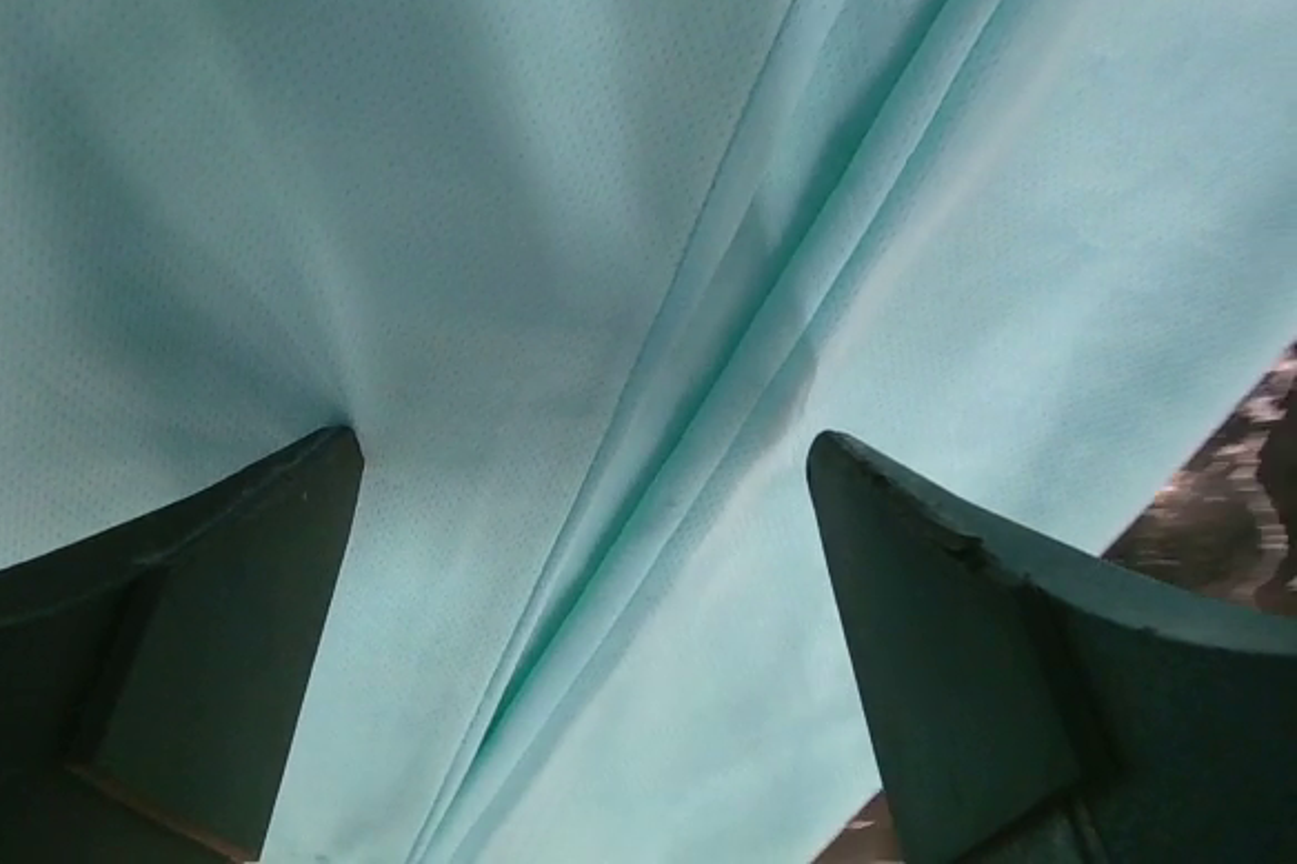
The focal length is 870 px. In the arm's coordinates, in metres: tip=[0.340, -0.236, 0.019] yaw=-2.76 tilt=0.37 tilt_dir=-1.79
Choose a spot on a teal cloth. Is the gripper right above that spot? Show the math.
Teal cloth: at (598, 152)
Where the gripper would land: (568, 419)
Error right in the image: about 0.004 m
Error up in the image: about 0.050 m
Image right, in the arm's axes = (cos(yaw), sin(yaw)) = (cos(-2.76), sin(-2.76)) = (-0.928, -0.372)
Image up, in the arm's axes = (-sin(yaw), cos(yaw)) = (0.372, -0.928)
Move = error right * image right + error up * image up = 0.004 * (-0.928, -0.372) + 0.050 * (0.372, -0.928) = (0.015, -0.048) m
New position = tip + move = (0.340, -0.236) + (0.015, -0.048) = (0.355, -0.284) m
Length of the move = sqrt(0.015^2 + (-0.048)^2) = 0.050 m
Lined up (within 0.02 m)? 0.050 >= 0.02, so no
